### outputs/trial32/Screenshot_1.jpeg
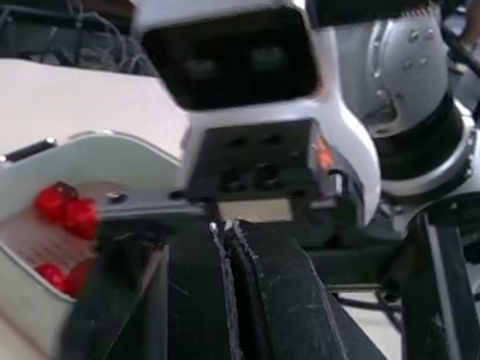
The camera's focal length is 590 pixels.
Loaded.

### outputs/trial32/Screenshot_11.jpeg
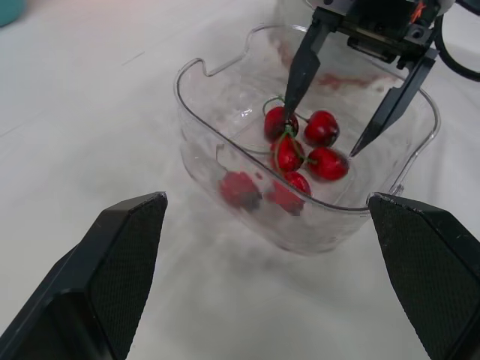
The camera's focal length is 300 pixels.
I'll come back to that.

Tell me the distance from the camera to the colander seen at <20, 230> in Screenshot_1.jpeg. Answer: 396 millimetres
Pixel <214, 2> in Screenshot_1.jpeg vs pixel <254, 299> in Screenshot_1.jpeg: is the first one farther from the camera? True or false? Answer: true
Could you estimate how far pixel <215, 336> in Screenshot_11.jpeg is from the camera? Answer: 171 millimetres
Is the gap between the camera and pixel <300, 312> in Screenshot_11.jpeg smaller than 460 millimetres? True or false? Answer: true
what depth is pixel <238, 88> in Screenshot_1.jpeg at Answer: 156 millimetres
